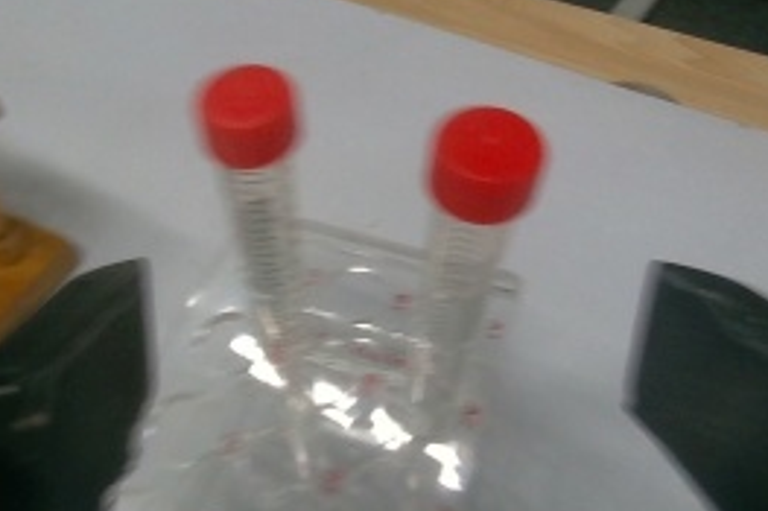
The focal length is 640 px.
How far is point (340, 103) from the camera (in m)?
0.324
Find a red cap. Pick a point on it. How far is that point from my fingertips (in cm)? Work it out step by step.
Where the fingertips would meet: at (379, 299), depth ≈ 11.2 cm
Red cap: at (492, 147), depth ≈ 11.2 cm
Forward = object depth − fingertip depth = 11.2 − 11.2 = 0.0 cm
Right of the fingertips ≈ 2.0 cm
Down from the fingertips ≈ -2.7 cm
Distance = √(forward² + right² + down²) = √(0.0² + 2.0² + (-2.7)²) = 3.4 cm
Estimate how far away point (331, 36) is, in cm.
36.1
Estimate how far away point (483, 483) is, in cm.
20.3
